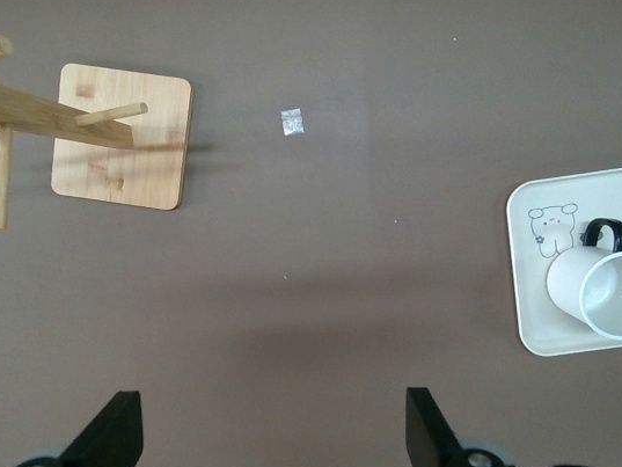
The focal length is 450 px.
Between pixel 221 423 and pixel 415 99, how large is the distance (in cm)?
48.0

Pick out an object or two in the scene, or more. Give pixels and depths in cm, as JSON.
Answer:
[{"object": "tray", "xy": [534, 294], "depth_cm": 55.9}, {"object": "small scrap", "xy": [292, 121], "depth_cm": 54.7}, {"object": "cup", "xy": [614, 294], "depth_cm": 55.8}]

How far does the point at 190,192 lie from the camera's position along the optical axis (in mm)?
558

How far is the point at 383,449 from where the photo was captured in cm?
58.4

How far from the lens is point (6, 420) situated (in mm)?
594

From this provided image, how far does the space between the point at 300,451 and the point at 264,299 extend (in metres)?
0.208

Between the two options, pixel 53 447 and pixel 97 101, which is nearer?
pixel 97 101

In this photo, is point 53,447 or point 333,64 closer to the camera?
point 333,64

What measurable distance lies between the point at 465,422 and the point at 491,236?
0.790 feet

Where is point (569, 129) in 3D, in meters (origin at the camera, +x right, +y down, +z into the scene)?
(0.311, -0.126, 0.540)

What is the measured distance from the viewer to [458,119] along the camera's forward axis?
542 millimetres

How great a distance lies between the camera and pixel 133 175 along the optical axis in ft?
1.812

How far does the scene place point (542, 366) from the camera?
570 mm

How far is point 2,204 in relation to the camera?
0.320 m

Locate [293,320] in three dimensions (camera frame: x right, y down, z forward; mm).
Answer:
(-22, 110, 571)

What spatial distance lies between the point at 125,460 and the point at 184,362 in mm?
465

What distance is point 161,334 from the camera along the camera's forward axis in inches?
22.70
